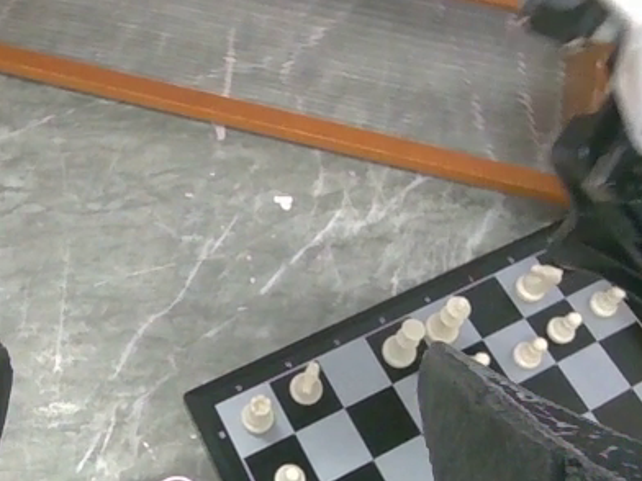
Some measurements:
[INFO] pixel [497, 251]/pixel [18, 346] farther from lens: Pixel [497, 251].
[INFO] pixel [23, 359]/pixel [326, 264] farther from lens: Pixel [326, 264].
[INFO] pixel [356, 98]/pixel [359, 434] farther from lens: Pixel [356, 98].
